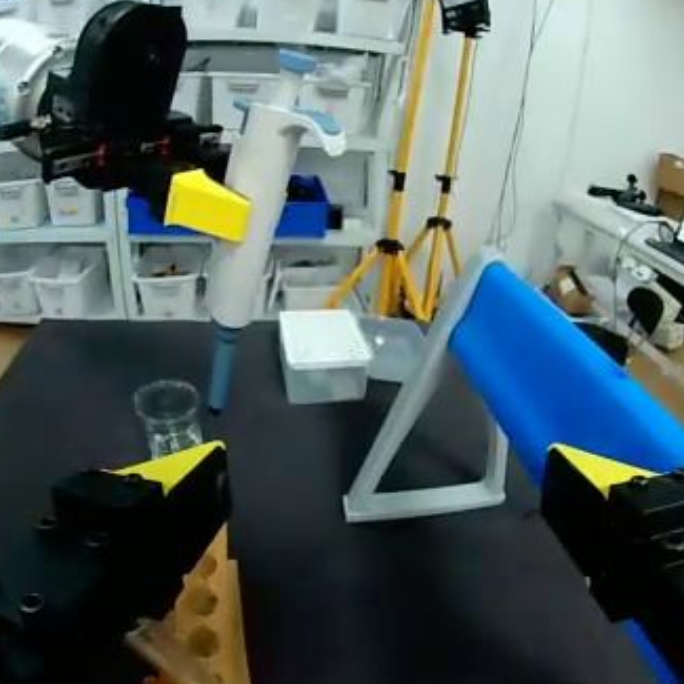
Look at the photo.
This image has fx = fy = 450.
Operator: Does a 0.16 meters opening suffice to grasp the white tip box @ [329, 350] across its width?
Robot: Yes
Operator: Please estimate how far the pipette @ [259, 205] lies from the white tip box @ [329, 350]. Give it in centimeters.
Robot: Close to 36.0 centimeters.
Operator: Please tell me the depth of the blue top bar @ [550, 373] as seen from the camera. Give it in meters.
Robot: Its depth is about 0.211 meters.
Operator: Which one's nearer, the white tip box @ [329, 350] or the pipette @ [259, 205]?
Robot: The pipette.
